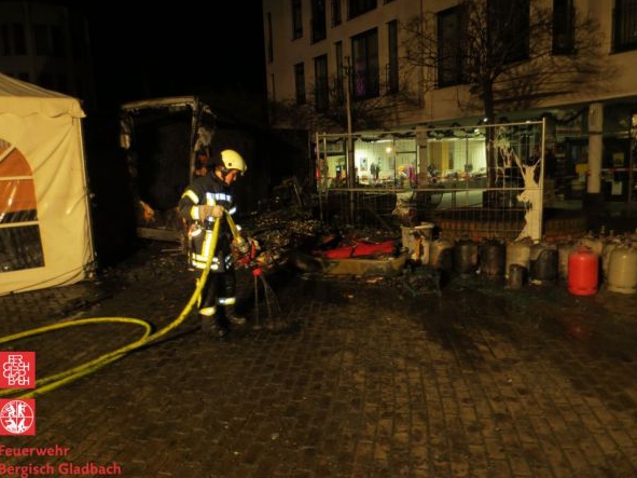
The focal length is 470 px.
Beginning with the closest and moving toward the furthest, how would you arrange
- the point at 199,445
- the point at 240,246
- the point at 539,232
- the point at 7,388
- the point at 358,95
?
the point at 199,445, the point at 7,388, the point at 240,246, the point at 539,232, the point at 358,95

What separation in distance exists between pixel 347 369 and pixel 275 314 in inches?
80.4

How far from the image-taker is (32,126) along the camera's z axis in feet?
26.4

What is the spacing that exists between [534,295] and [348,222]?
5111 millimetres

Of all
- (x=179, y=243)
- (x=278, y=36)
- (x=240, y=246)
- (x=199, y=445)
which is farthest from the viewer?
(x=278, y=36)

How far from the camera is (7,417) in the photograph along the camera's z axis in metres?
4.18

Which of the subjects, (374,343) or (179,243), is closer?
(374,343)

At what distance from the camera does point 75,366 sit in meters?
5.32

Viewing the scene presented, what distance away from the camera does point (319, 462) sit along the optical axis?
347 centimetres

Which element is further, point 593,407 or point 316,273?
point 316,273

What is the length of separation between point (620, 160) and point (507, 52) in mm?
6685

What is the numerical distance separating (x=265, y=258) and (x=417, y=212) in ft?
11.9

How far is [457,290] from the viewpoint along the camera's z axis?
24.9ft

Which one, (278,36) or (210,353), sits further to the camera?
(278,36)

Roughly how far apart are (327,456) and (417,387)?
1340 millimetres

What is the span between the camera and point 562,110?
1721 cm

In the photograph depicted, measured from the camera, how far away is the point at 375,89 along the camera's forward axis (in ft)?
73.5

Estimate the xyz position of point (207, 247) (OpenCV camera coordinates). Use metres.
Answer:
(-1.38, 0.11, 5.86)

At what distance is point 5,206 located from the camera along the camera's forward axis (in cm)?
812

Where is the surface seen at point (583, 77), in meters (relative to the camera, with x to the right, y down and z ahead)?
(8.48, -5.17, 15.00)

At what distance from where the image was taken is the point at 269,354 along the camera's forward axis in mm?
5388

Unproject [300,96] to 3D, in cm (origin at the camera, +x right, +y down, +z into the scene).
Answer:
(-107, -832, 2749)

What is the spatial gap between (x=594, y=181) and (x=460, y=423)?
49.0 feet
